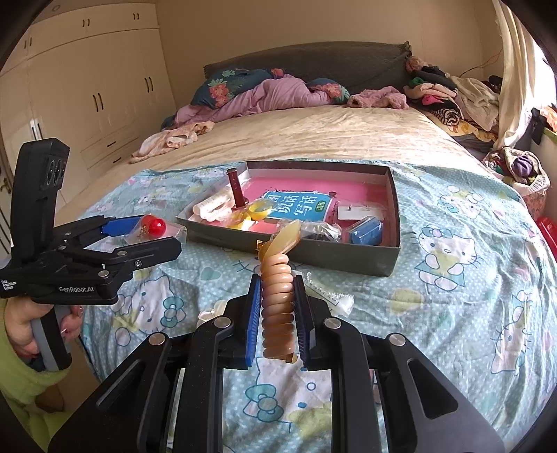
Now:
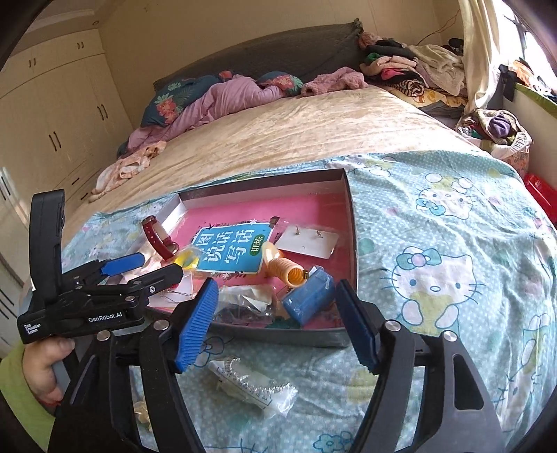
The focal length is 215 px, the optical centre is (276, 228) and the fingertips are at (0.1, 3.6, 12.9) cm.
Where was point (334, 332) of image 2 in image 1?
[387, 251]
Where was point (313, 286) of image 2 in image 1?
[370, 226]
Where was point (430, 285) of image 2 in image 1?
[444, 248]
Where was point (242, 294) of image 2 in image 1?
[321, 225]
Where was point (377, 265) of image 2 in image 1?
[408, 230]
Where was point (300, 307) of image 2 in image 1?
[362, 237]
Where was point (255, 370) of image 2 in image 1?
[323, 284]
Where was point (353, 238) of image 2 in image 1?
[395, 207]
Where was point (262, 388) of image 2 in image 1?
[331, 293]
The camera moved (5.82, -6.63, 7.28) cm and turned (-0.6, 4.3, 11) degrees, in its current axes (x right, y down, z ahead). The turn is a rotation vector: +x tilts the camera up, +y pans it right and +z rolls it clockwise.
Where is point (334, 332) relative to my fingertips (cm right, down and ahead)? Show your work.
Match in image 1: (387, 251)
Lens distortion: too large to triangulate
Depth ≈ 12.2 cm
Right of the camera ≈ 3.7 cm
Down from the camera ≈ 6.6 cm
From the fingertips = (right, down, depth) − fingertips = (3.7, 6.6, 12.2) − (0.1, 3.6, 12.9) = (3.6, 3.0, -0.7) cm
Is that point where the fingertips would close? no
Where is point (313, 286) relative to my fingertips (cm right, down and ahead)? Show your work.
Match in image 1: (370, 226)
Lens distortion: small
Corrected for the turn = (370, 226) rotated by (0.6, -4.3, -11) degrees = (349, 208)
Parallax in y = 208 − 286 = -78 px
Pixels from centre = 208 − 228 = -20 px
Depth = (focal length × move down − pixels from centre × move ahead) ÷ parallax = (215 × (-6.63) − (-20) × 7.28) ÷ (-78) = (-1425.45 − (-145.6)) ÷ (-78) = -1279.85 ÷ (-78) = 16.4 cm
Right of the camera ≈ 2.9 cm
Down from the camera ≈ 4.6 cm
From the fingertips = (right, down, depth) − fingertips = (2.9, 4.6, 16.4) − (0.1, 3.6, 12.9) = (2.8, 1.0, 3.5) cm
Is that point where the fingertips would close? no
